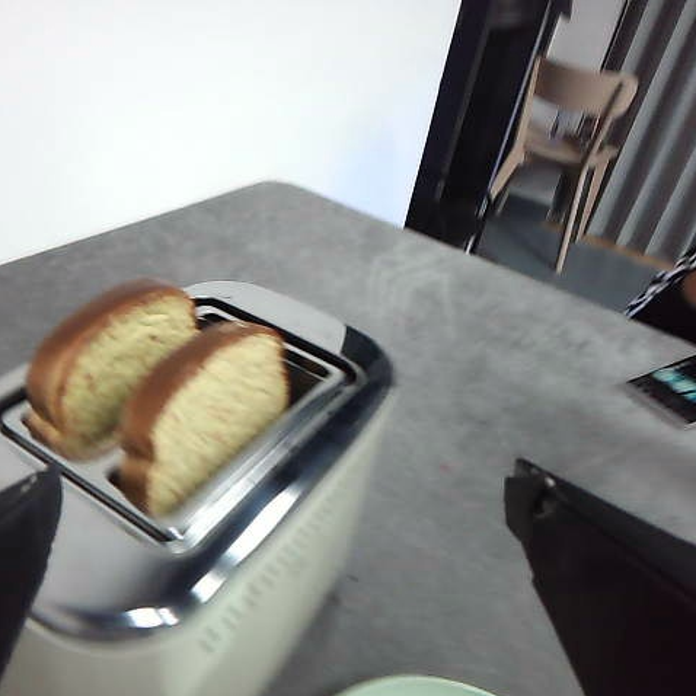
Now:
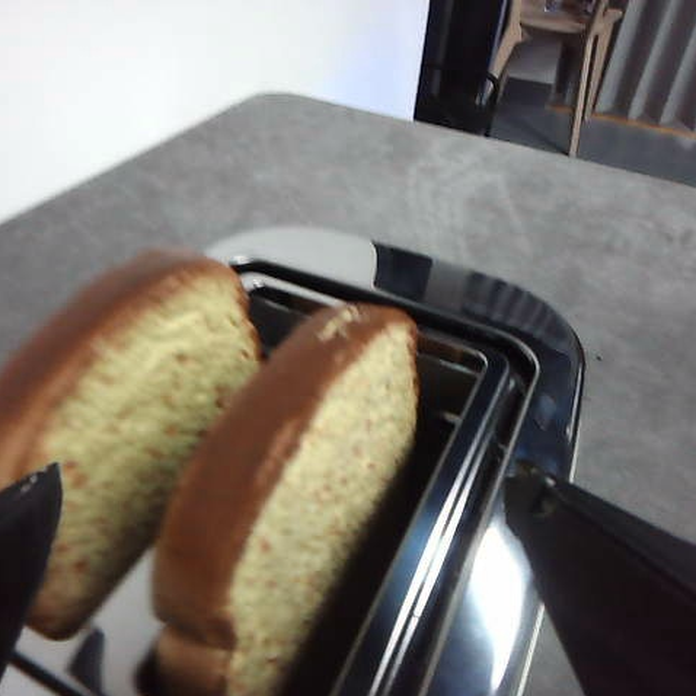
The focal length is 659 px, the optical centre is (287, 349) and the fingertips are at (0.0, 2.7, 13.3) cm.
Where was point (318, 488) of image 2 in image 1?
[208, 404]
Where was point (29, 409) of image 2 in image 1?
[74, 340]
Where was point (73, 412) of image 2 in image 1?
[94, 348]
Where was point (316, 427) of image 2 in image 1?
[207, 369]
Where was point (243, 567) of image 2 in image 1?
[162, 421]
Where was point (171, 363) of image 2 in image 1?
[147, 339]
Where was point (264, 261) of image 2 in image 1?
[216, 299]
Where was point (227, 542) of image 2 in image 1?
[153, 404]
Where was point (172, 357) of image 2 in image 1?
[148, 336]
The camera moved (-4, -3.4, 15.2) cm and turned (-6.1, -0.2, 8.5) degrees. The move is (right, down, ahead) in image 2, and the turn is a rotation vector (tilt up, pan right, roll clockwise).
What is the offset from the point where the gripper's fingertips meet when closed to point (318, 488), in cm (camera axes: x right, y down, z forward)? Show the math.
Same point in image 1: (208, 404)
Lens distortion: small
Without the rotation = (208, 404) rotated by (6.1, 0.2, -8.5) degrees = (214, 345)
Disparity in y = 345 - 488 = -143 px
Pixels from centre = 345 - 349 = -4 px
Depth = (focal length · move down - pixels from centre · move ahead) / disparity = (659 · (-3.4) - (-4) · 15.2) / (-143) = (-2240.6 - (-60.8)) / (-143) = -2179.8 / (-143) = 15.2 cm
Right of the camera = (x - centre x) · depth / focal length = (318 - 287) · 15.2 / 659 = 0.7 cm
Down from the camera = (y - centre y) · depth / focal length = (488 - 349) · 15.2 / 659 = 3.2 cm
From the fingertips = (right, down, depth) - fingertips = (0.7, 3.2, 15.2) - (0.0, 2.7, 13.3) = (0.7, 0.5, 1.9) cm
Between the fingers? no
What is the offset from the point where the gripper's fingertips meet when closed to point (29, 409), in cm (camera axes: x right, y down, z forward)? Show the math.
Same point in image 1: (74, 340)
Lens distortion: small
Without the rotation = (74, 340) rotated by (6.1, 0.2, -8.5) degrees = (71, 301)
Disparity in y = 301 - 409 = -108 px
Pixels from centre = 301 - 349 = -48 px
Depth = (focal length · move down - pixels from centre · move ahead) / disparity = (659 · (-3.4) - (-48) · 15.2) / (-108) = (-2240.6 - (-729.6)) / (-108) = -1511 / (-108) = 14.0 cm
Right of the camera = (x - centre x) · depth / focal length = (29 - 287) · 14.0 / 659 = -5.5 cm
Down from the camera = (y - centre y) · depth / focal length = (409 - 349) · 14.0 / 659 = 1.3 cm
From the fingertips = (right, down, depth) - fingertips = (-5.5, 1.3, 14.0) - (0.0, 2.7, 13.3) = (-5.5, -1.4, 0.7) cm
Between the fingers? no
